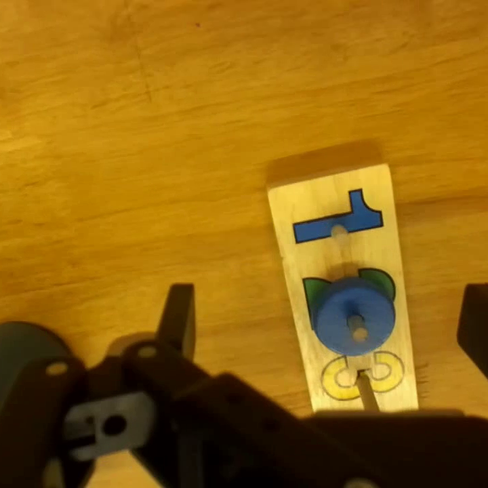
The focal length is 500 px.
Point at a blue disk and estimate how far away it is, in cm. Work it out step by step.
Location: (353, 299)
Endpoints: (322, 293), (384, 342)
Apparent span = √((384 − 322)² + (342 − 293)²) = 79 px
Real span ≈ 3.7 cm
Depth = focal length × real span ÷ apparent span = 500 × 3.7 ÷ 79 = 23.4 cm
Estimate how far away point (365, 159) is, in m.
0.22
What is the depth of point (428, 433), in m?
0.09
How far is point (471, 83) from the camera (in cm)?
20.5
